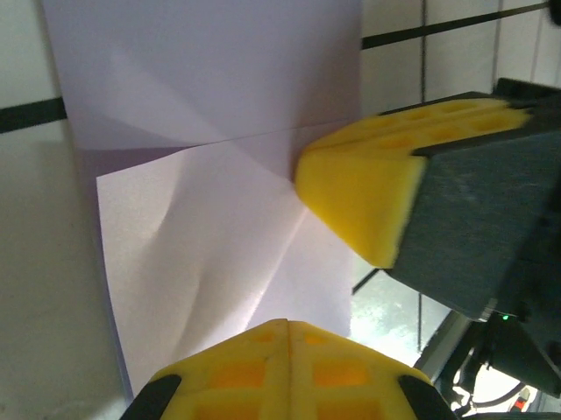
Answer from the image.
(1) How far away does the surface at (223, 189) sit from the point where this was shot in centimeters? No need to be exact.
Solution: 10 cm
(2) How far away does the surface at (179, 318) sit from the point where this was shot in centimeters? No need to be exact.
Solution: 9 cm
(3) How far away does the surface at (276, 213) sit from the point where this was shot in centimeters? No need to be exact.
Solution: 11 cm
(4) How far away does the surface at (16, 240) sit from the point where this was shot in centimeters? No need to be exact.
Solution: 7 cm
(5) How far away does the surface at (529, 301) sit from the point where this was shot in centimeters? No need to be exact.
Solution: 10 cm
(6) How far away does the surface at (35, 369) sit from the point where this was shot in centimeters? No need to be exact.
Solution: 7 cm
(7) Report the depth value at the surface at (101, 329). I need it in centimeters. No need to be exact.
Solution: 8 cm
